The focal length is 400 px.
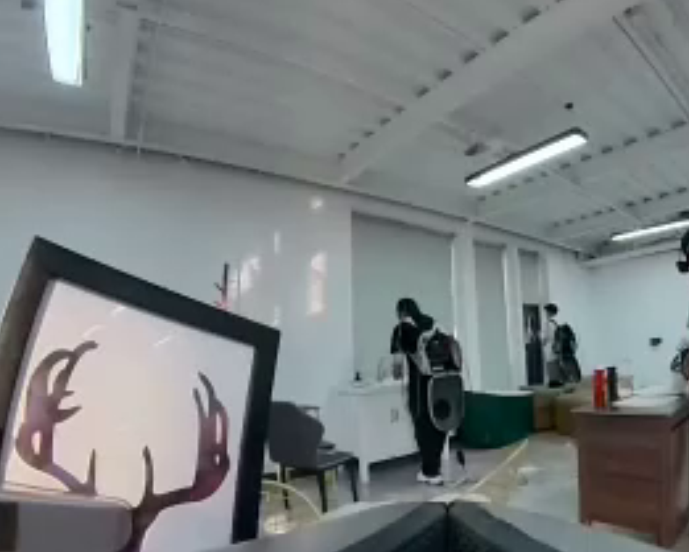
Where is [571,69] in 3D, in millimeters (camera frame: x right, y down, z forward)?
(1430, -1415, 2224)

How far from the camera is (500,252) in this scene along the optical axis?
498.5 centimetres

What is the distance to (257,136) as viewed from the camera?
11.364 ft

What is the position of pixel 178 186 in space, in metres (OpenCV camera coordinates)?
(-1.414, -0.756, 3.383)

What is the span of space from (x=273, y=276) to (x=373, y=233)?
4.101 ft

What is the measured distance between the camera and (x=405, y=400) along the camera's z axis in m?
3.452

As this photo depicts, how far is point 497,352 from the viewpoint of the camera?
4.697 meters

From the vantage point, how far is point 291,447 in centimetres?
230.0

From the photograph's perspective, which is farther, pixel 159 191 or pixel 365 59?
pixel 159 191

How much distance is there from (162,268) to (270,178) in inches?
50.07

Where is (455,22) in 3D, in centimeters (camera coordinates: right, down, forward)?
(56.6, -146.3, 203.5)

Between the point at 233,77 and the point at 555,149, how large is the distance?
2336mm

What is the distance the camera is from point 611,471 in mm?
1390

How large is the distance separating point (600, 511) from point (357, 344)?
2.771m

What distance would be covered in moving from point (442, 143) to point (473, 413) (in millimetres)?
2697

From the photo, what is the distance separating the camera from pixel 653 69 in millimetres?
2013

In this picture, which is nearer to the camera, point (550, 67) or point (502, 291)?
point (550, 67)

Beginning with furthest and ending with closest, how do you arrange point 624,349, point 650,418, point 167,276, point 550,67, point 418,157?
point 624,349 → point 418,157 → point 167,276 → point 550,67 → point 650,418

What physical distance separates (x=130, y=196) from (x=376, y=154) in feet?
6.603

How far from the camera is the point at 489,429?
366.2 centimetres

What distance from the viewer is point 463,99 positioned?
2.402 m

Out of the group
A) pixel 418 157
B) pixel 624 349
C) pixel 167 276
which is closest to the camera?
pixel 167 276

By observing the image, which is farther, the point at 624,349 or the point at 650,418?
the point at 624,349
